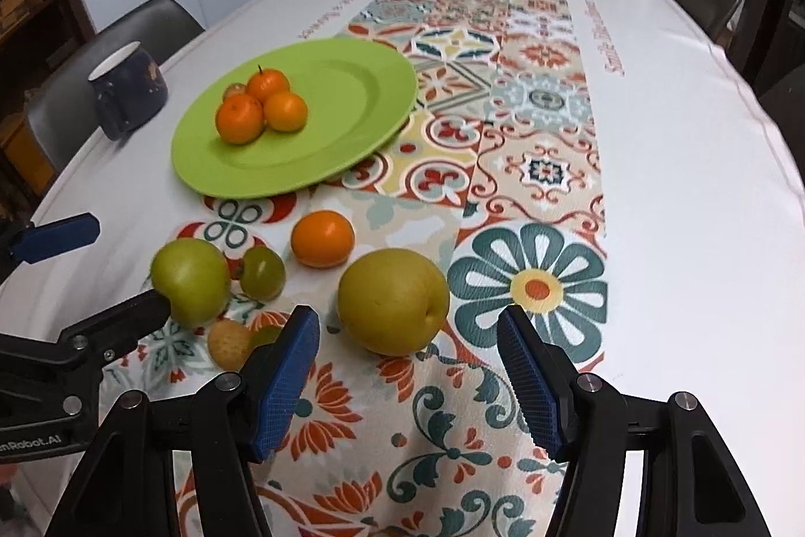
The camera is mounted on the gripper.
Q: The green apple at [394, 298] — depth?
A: It's roughly 14.1 centimeters from the lens.
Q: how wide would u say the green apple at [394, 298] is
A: Somewhere near 4.7 centimeters.
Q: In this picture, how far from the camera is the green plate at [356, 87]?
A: 30.1 centimeters.
